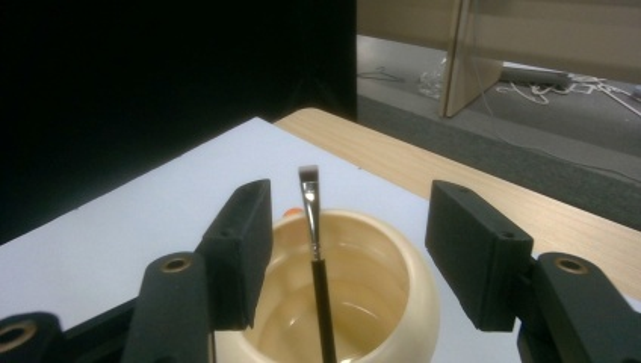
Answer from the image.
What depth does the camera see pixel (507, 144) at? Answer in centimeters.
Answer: It's 151.0 centimeters away.
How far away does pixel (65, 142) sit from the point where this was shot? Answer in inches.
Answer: Depth: 22.6 inches.
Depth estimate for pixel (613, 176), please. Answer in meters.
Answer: It's about 1.298 meters away.
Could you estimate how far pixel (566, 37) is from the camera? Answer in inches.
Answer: Around 48.6 inches.
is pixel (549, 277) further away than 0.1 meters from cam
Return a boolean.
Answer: false
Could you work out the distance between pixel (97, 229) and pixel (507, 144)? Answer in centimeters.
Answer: About 162.1 centimeters.
